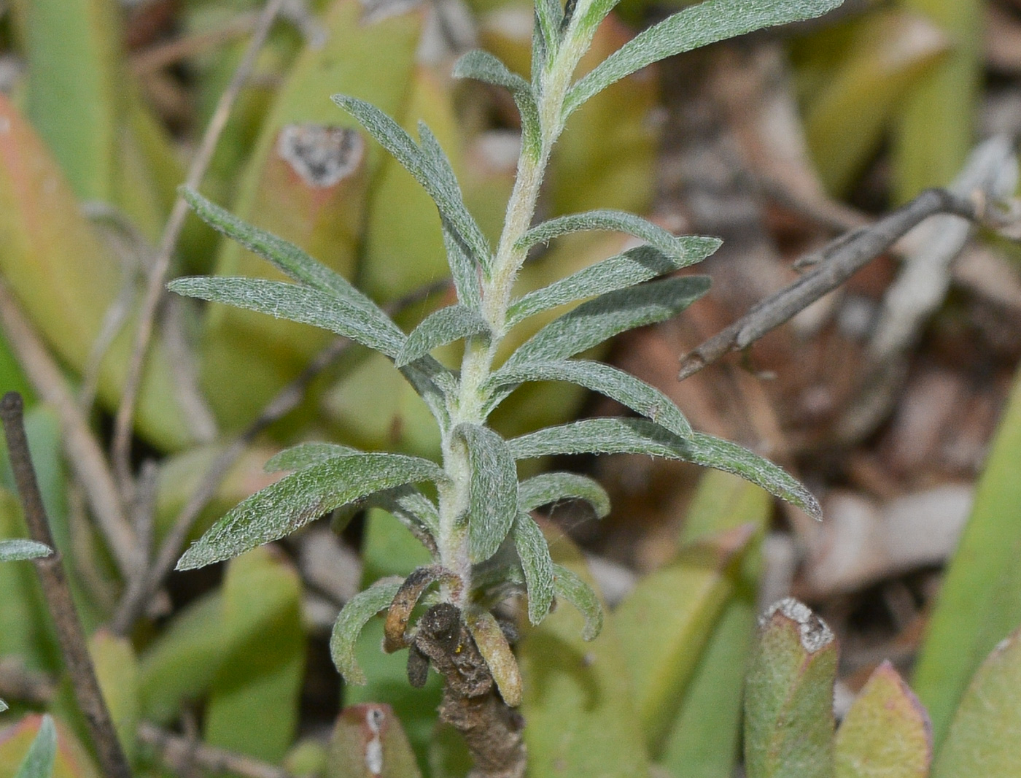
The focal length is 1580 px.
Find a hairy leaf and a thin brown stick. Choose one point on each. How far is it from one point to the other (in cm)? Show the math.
Hairy leaf: at (666, 449), depth ~ 12.7 cm
Thin brown stick: at (224, 467), depth ~ 17.7 cm
Difference in the image plane ~ 4.5 cm
Depth difference = 17.7 - 12.7 = 5.0 cm
Straight-line distance = sqrt(difference in the image plane**2 + depth difference**2) = sqrt(4.5**2 + 5.0**2) = 6.7 cm
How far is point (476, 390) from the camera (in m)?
0.128
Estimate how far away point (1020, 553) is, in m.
0.157
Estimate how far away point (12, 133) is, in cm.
17.5
